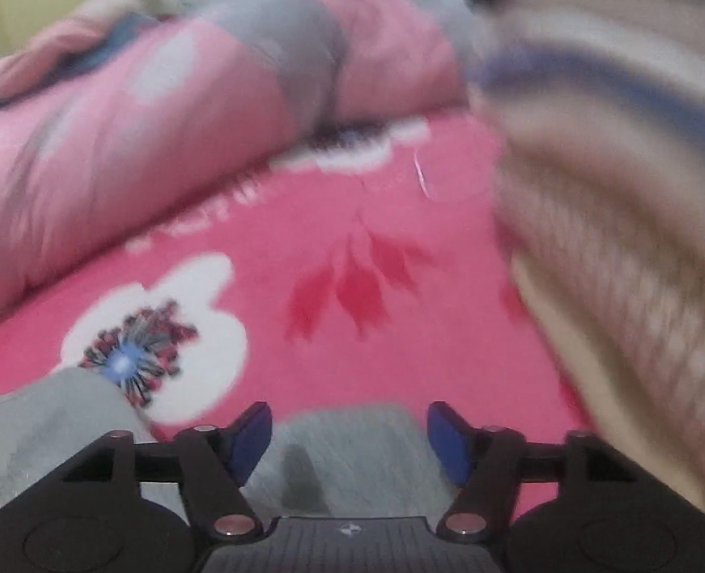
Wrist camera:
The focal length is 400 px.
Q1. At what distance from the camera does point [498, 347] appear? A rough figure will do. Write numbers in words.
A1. Twenty-three centimetres

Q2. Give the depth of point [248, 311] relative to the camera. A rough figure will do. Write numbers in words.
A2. Thirty-one centimetres

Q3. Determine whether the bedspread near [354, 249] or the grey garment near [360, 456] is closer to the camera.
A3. The grey garment

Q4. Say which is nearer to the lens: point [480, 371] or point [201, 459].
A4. Point [201, 459]

